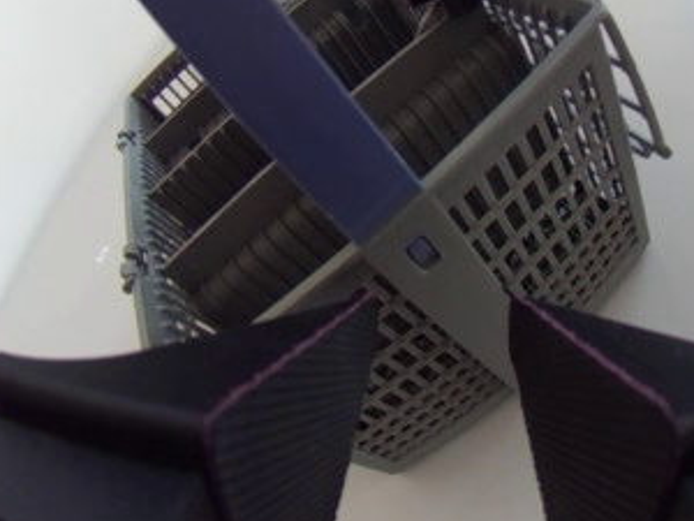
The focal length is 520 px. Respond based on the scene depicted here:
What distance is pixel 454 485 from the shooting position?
190mm

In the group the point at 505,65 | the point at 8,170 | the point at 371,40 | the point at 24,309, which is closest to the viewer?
the point at 505,65

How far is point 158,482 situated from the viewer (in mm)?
46

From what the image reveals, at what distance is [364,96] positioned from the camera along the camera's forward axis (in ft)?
0.510

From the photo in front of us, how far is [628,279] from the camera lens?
0.188 m

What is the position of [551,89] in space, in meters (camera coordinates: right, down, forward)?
(0.047, -0.039, 0.110)

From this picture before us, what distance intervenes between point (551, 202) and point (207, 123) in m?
0.177

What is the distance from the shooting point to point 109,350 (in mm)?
380

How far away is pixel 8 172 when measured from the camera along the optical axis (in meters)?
0.617

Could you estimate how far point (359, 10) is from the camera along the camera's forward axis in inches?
9.26

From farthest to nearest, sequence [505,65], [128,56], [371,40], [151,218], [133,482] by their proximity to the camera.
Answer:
[128,56] → [371,40] → [151,218] → [505,65] → [133,482]

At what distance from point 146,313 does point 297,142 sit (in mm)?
89

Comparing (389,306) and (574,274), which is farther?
(574,274)

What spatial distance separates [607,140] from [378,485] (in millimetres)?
162

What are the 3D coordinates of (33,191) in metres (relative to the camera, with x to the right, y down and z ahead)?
(-0.453, -0.076, 0.651)

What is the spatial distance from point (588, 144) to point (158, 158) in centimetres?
20.2

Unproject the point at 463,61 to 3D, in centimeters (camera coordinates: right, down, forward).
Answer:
(3.7, -6.4, 15.7)

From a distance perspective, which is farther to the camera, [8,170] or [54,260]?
[8,170]

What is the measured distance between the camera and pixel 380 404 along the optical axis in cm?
16.1

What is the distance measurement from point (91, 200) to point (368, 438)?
0.516 meters

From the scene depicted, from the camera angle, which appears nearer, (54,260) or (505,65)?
(505,65)

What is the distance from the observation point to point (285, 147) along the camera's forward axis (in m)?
0.087

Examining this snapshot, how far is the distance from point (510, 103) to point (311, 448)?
0.272ft
